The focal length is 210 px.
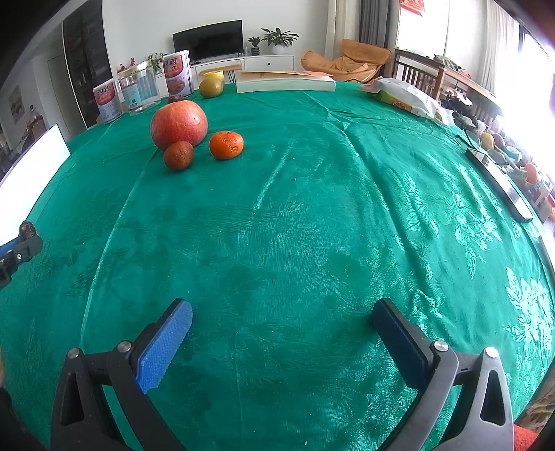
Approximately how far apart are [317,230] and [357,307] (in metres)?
0.060

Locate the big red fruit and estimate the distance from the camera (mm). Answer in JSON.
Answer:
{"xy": [178, 122], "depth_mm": 188}

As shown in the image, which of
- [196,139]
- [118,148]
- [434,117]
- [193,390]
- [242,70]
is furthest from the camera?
[242,70]

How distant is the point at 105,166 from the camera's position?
0.226 m

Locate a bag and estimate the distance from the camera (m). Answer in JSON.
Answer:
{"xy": [401, 95], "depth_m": 0.313}

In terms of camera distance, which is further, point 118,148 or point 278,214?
point 118,148

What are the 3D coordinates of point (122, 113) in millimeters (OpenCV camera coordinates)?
(-441, -349, 395)

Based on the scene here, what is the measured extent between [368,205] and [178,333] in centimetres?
16.2

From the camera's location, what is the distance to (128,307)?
112 mm

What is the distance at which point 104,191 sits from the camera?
7.41 inches

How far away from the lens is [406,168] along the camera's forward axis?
19.9 centimetres

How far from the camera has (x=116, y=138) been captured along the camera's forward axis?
0.943ft

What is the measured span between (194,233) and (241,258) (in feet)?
0.143

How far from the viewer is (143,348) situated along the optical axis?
0.063 meters

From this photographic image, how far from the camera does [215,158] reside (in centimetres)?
20.2

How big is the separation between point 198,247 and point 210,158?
11.6 centimetres

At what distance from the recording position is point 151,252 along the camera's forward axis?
139 millimetres

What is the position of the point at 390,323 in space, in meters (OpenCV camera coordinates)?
(0.052, 0.040, 0.087)

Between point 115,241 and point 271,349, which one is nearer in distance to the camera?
point 271,349
